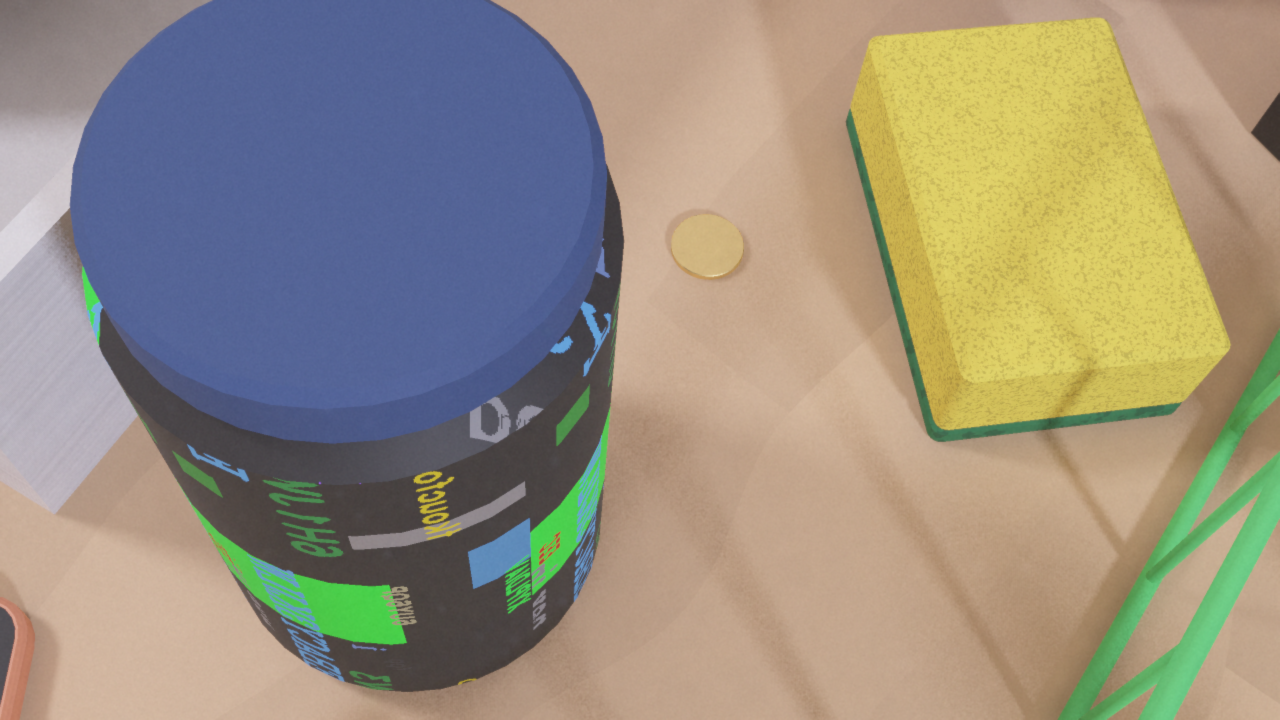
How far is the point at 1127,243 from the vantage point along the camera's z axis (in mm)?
332

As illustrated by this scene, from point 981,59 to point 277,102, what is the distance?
0.660 ft

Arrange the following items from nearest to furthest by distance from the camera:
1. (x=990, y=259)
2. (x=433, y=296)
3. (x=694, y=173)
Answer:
(x=433, y=296) → (x=990, y=259) → (x=694, y=173)

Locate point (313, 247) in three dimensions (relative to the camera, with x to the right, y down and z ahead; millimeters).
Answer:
(-45, -15, 199)

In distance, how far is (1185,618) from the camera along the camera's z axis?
32.8 cm

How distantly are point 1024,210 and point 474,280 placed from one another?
0.177m

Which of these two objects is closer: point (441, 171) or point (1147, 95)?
point (441, 171)

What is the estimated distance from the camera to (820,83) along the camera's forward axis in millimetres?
392

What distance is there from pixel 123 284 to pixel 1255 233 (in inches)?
11.53

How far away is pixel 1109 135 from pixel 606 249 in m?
0.174

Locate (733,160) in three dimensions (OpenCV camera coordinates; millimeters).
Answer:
(24, -52, 379)

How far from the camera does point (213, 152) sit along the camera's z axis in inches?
8.10

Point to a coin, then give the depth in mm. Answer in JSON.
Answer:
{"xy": [707, 246], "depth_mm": 364}

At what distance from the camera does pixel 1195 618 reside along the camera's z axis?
243 millimetres

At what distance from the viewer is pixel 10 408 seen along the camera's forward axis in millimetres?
289

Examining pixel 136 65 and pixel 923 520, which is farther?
pixel 923 520

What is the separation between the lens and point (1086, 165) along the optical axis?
1.121 ft

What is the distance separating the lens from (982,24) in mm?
405
